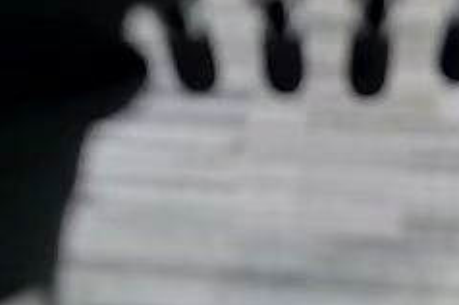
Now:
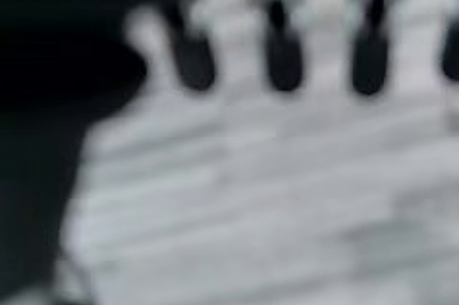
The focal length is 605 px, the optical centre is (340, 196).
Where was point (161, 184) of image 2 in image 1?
[166, 134]
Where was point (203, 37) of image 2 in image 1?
on the gripper
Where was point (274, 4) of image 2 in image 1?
on the gripper
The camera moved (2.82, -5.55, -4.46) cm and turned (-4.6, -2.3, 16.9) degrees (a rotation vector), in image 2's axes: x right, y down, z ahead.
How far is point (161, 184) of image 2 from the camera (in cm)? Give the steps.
Match in image 1: (166, 134)
Lens distortion: small
Corrected for the turn = (166, 134) rotated by (4.6, 2.3, -16.9) degrees = (173, 136)
Parallax in y = 136 - 184 = -48 px
Pixels from centre = 136 - 196 = -60 px
Depth = (focal length * move down - pixels from centre * move ahead) / parallax = (605 * (-5.55) - (-60) * (-4.46)) / (-48) = (-3357.75 - 267.6) / (-48) = -3625.35 / (-48) = 75.5 cm
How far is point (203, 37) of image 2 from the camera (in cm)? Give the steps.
Match in image 1: it moves with the camera, so can't triangulate
Estimated depth ~ 16.6 cm
